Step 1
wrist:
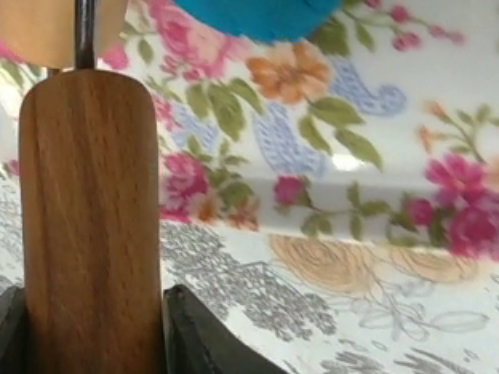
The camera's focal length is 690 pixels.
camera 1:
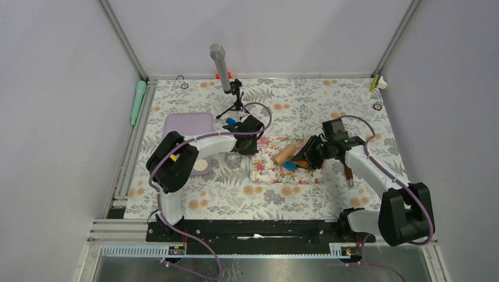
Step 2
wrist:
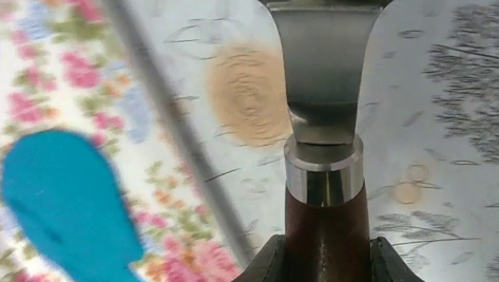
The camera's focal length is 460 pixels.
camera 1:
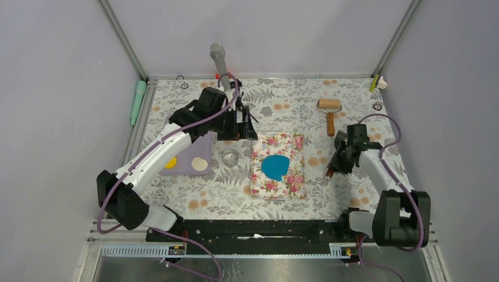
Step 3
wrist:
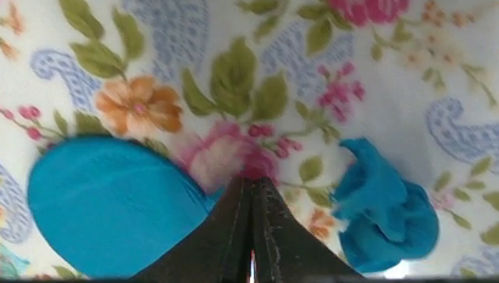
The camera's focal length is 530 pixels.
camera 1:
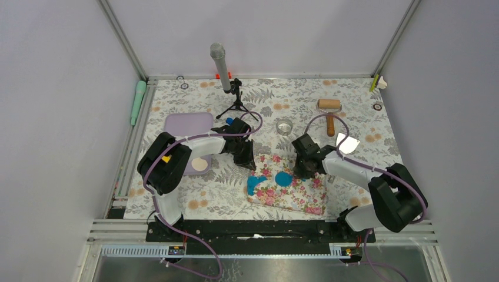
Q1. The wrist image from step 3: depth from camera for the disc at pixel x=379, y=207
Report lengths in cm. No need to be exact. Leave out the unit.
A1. 13

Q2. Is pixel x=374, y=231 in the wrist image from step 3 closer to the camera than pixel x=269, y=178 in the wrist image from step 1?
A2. yes

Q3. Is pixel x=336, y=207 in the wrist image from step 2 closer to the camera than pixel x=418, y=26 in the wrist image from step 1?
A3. yes

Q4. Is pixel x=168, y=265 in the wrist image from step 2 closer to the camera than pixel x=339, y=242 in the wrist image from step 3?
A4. no

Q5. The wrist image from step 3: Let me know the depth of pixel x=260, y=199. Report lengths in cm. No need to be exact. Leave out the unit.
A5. 12

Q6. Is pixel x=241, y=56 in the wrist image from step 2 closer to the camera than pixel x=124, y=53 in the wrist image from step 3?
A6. no

